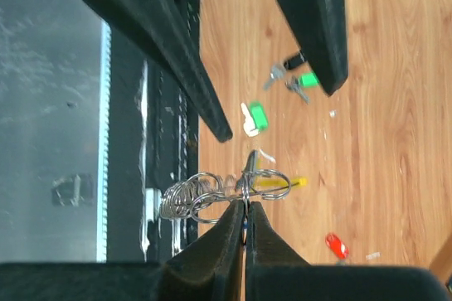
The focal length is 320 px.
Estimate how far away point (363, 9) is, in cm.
57.9
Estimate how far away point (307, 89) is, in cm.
55.0
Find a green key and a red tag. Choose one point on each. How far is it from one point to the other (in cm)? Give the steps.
Green key: pixel (256, 109), depth: about 52.7 cm
Red tag: pixel (333, 241), depth: about 53.5 cm
Difference across the image: about 25.3 cm
Depth difference = 53.5 - 52.7 = 0.8 cm
Distance = sqrt(difference across the image^2 + depth difference^2) = sqrt(25.3^2 + 0.8^2) = 25.3 cm
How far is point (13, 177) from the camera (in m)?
0.46
